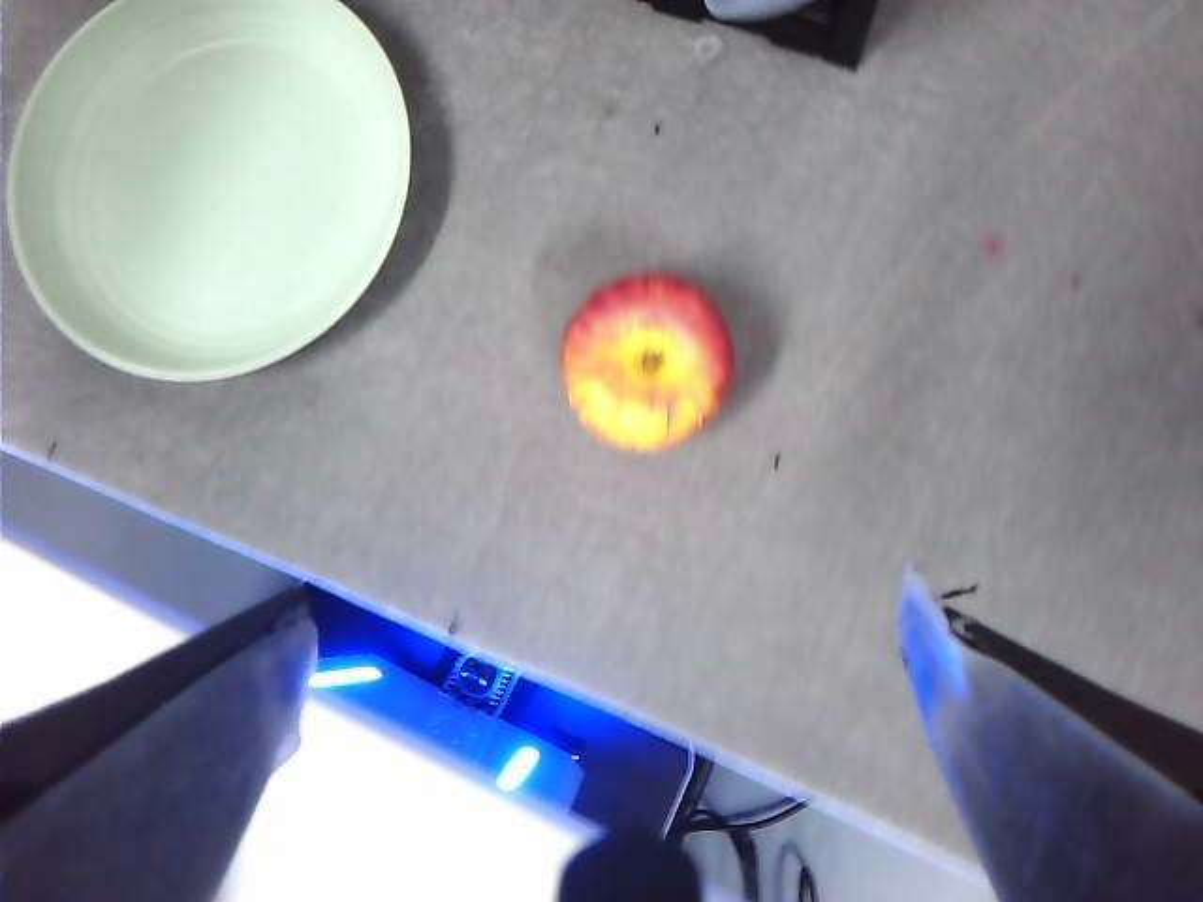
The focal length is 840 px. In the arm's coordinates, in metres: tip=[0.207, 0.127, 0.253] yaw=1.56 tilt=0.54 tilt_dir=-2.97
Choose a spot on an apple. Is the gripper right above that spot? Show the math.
Apple: pixel (649, 352)
Where the gripper would land: (671, 594)
Error right in the picture ≈ -0.006 m
Error up in the picture ≈ 0.093 m
Picture right, in the arm's axes = (cos(yaw), sin(yaw)) = (cos(1.56), sin(1.56)) = (0.011, 1.000)
Picture up, in the arm's axes = (-sin(yaw), cos(yaw)) = (-1.000, 0.011)
Move = error right × picture right + error up × picture up = -0.006 × (0.011, 1.000) + 0.093 × (-1.000, 0.011) = (-0.093, -0.005) m
Goal = tip + move = (0.207, 0.127) + (-0.093, -0.005) = (0.114, 0.122) m
Distance to move = √((-0.093)² + (-0.005)²) = 0.093 m
Lined up (within 0.02 m)? 0.093 ≥ 0.02, so no
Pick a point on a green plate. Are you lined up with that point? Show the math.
Green plate: pixel (211, 160)
Where the gripper would land: (671, 594)
Error right in the picture ≈ -0.225 m
Error up in the picture ≈ 0.208 m
Picture right, in the arm's axes = (cos(yaw), sin(yaw)) = (cos(1.56), sin(1.56)) = (0.011, 1.000)
Picture up, in the arm's axes = (-sin(yaw), cos(yaw)) = (-1.000, 0.011)
Move = error right × picture right + error up × picture up = -0.225 × (0.011, 1.000) + 0.208 × (-1.000, 0.011) = (-0.210, -0.223) m
Goal = tip + move = (0.207, 0.127) + (-0.210, -0.223) = (-0.003, -0.096) m
Distance to move = √((-0.210)² + (-0.223)²) = 0.306 m
Lined up (within 0.02 m)? 0.306 ≥ 0.02, so no
